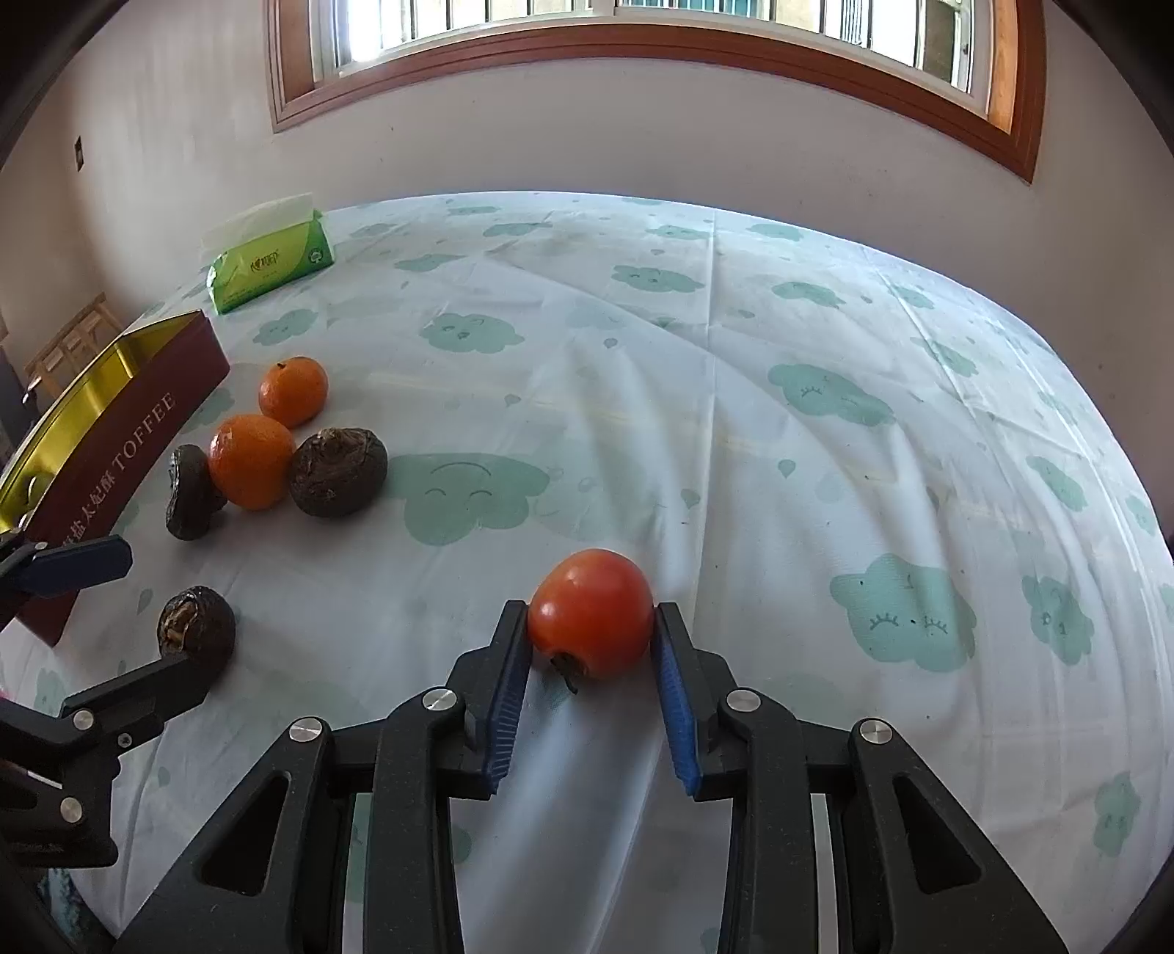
[request] Trimming the picture from its right side, which would disappear sooner: the red-orange tomato at [593, 607] or the green tissue pack?
[reply] the red-orange tomato
[request] Between the green tissue pack and the red-orange tomato at [593, 607], which has the smaller pixel column number, counting from the image's left edge: the red-orange tomato at [593, 607] or the green tissue pack?
[reply] the green tissue pack
[request] If the rule is 'grab the red-orange tomato at [593, 607] unless it is closer to the camera than the green tissue pack', should the red-orange tomato at [593, 607] be grabbed?
[reply] no
[request] If you crop this photo from the top edge downward, is the red-orange tomato at [593, 607] the last of the two to be cut away, compared with the green tissue pack?
[reply] yes
